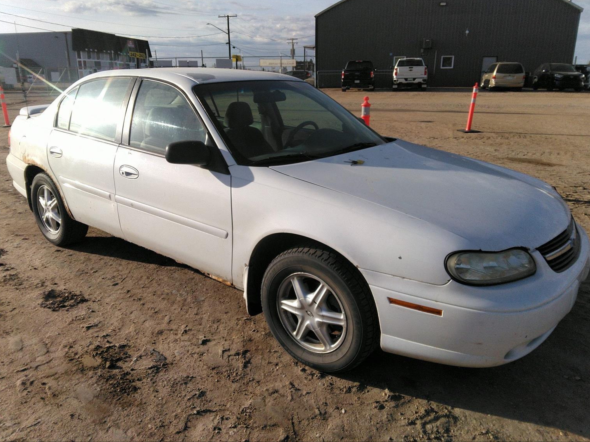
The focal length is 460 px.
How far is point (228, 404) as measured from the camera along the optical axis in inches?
95.4

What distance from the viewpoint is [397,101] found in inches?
811

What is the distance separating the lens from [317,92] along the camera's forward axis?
13.1ft

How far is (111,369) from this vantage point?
2692 mm

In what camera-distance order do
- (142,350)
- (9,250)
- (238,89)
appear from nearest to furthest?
(142,350)
(238,89)
(9,250)

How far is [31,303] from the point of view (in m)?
3.44

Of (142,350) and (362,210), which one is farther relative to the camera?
(142,350)

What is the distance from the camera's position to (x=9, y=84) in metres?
36.2

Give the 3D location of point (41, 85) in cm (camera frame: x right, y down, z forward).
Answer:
(-2000, -1065, 3609)

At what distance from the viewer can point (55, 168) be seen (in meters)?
4.05

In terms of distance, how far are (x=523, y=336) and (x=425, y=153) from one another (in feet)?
5.57

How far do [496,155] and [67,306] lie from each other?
24.7 feet

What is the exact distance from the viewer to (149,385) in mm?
2560

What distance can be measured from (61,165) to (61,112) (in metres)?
0.53

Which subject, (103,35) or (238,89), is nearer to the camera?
(238,89)

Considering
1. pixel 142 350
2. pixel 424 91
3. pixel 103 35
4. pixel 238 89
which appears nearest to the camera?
pixel 142 350

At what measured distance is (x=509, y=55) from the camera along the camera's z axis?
33.1 m

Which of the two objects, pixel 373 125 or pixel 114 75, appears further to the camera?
pixel 373 125

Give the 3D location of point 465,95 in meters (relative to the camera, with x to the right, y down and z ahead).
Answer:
(8.92, -6.55, 24.04)

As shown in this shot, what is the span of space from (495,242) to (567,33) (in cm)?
3723

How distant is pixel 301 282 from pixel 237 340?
2.37ft

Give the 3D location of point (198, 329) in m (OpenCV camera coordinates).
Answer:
(-0.66, 0.74, 3.11)

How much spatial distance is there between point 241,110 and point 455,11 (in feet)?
115
